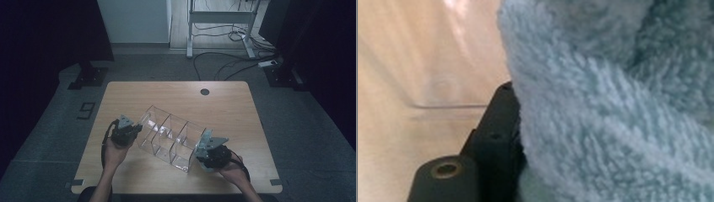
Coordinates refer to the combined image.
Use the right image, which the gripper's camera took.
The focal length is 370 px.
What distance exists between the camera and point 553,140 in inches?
2.56

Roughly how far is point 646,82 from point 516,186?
35mm

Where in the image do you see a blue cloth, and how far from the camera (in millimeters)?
(687,34), 56 millimeters

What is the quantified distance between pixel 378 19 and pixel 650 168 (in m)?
0.168

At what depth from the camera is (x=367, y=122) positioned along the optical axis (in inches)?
6.61

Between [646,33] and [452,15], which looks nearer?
[646,33]

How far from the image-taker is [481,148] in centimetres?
7.7

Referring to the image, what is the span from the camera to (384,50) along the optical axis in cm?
18.1

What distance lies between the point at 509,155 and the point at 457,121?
3.75 inches

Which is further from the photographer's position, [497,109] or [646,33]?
[497,109]

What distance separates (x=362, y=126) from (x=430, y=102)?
3.0cm

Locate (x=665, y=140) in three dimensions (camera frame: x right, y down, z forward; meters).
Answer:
(0.021, 0.006, 0.059)

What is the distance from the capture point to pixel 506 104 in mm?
90

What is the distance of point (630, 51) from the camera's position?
0.060 meters

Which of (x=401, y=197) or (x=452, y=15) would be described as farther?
(x=452, y=15)

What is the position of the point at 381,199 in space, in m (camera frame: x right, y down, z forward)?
(-0.061, 0.039, 0.155)

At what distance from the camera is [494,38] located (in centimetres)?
18.2

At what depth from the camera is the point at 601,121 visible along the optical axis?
6.0cm
